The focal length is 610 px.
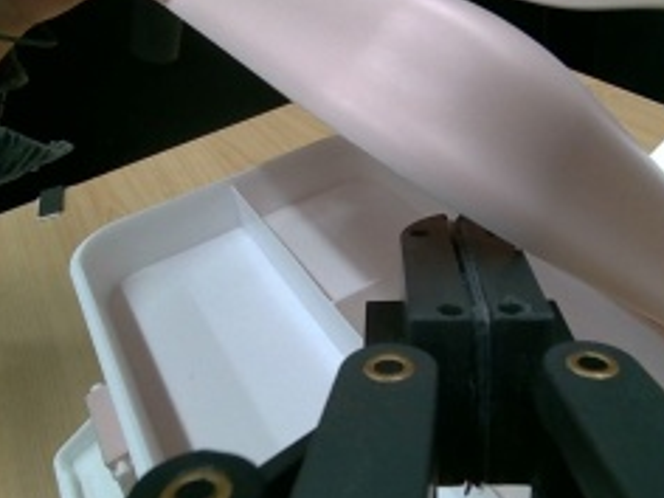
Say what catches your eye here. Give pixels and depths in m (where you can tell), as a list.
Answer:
- raised pink lid (426, 68)
- box (144, 319): 0.276 m

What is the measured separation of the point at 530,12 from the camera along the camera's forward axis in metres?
1.526

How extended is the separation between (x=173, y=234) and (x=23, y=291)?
24.5 centimetres

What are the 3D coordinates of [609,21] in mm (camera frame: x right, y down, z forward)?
(763, -628, 1580)

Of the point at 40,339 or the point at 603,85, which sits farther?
the point at 603,85

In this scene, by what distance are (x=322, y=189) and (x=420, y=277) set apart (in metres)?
0.238

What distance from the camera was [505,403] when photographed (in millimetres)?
78

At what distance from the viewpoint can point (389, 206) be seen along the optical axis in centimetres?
30.7

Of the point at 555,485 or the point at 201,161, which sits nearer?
the point at 555,485

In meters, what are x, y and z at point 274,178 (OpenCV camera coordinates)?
(-0.028, -0.035, 0.310)

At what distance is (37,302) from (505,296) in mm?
459

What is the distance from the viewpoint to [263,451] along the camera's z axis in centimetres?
21.6

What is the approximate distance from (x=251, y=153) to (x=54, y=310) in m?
0.224

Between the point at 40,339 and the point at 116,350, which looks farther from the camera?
the point at 40,339

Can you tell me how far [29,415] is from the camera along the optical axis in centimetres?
39.0

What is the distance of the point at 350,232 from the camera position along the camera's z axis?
0.297 m

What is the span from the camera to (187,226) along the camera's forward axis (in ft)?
0.985

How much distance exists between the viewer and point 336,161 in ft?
1.054
